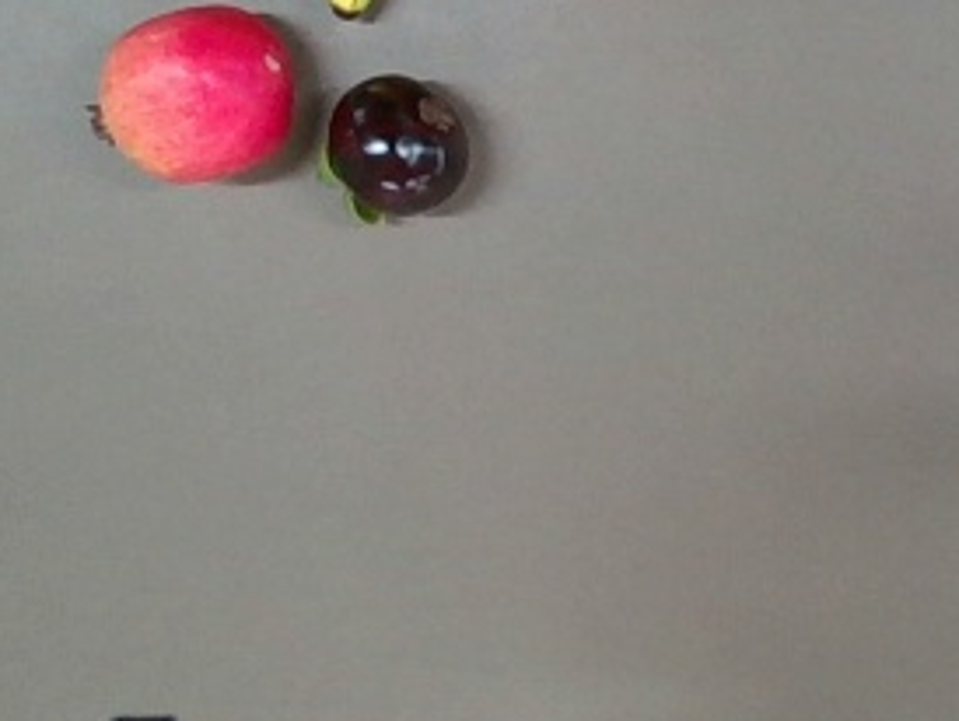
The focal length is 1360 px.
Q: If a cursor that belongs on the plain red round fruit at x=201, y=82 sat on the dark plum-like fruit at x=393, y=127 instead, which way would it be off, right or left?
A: right
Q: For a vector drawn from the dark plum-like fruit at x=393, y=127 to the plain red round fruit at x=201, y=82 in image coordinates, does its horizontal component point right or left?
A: left
